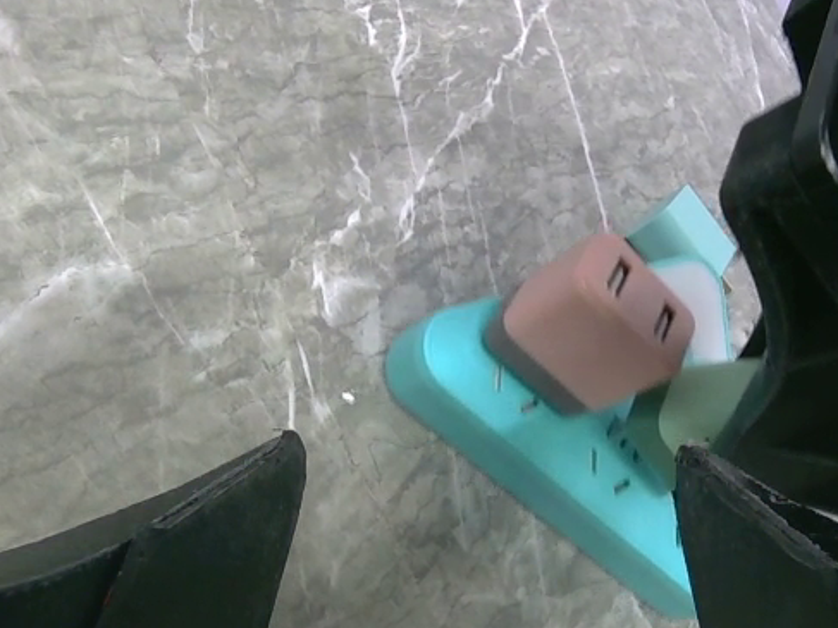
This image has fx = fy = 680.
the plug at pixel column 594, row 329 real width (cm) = 5
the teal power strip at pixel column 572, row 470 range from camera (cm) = 21
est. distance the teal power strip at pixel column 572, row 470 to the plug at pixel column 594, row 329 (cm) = 5
